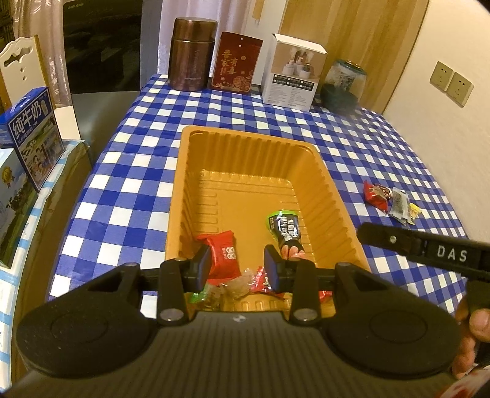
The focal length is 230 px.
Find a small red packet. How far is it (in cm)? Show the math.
Position in the image: (225, 268)
Edges: (214, 234), (226, 281)
Size in pixels = sqrt((226 - 214)^2 + (281 - 234)^2) = 49 px
Actual size ≈ 5.5 cm
Depth = focal length * actual size / size in pixels = 230 * 5.5 / 49 = 25.8 cm
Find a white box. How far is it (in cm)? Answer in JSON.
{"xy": [295, 62], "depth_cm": 49.0}
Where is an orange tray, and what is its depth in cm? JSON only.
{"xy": [233, 177], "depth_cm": 36.3}
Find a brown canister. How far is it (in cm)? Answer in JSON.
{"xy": [193, 39], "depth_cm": 45.5}
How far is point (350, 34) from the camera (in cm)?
53.0
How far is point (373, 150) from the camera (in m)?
0.53
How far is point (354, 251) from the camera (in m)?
0.23
